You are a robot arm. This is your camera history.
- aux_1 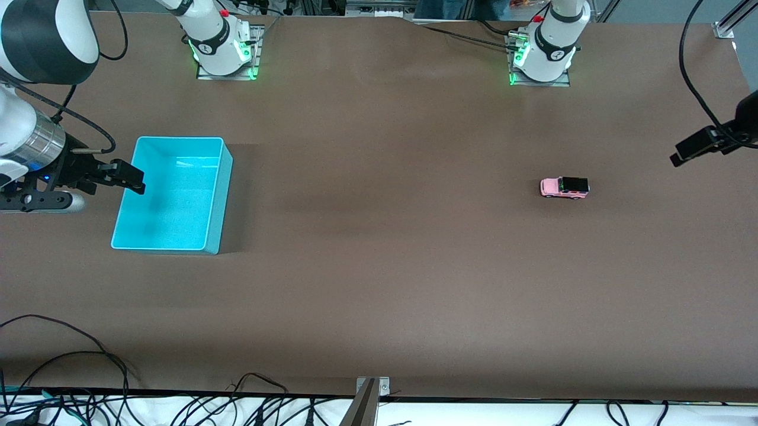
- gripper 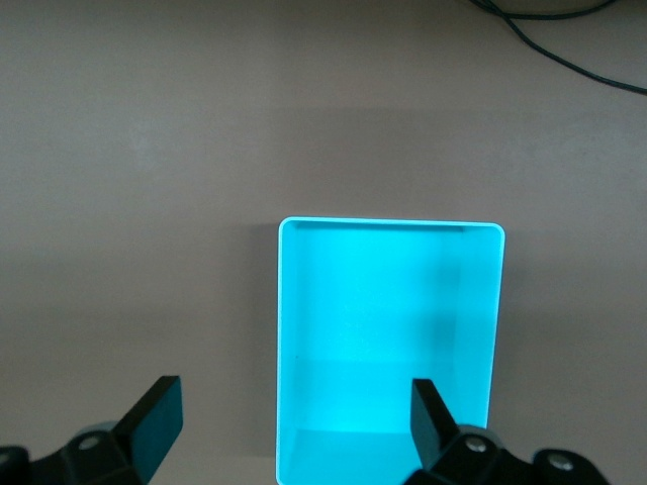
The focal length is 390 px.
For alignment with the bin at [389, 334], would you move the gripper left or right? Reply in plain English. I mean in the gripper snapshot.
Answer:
Right for the bin at [389, 334].
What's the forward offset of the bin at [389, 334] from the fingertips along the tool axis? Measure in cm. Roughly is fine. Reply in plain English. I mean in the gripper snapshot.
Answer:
About 36 centimetres, forward only.
